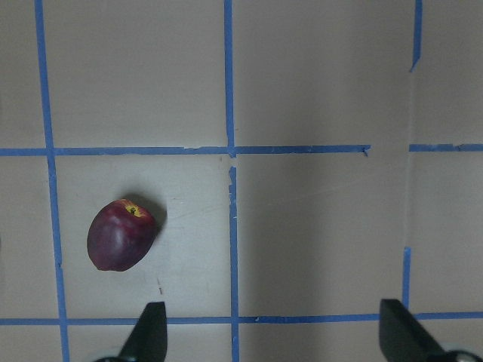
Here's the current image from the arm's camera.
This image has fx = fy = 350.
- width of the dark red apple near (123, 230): 8.7 cm.
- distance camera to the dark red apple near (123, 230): 41.1 cm.
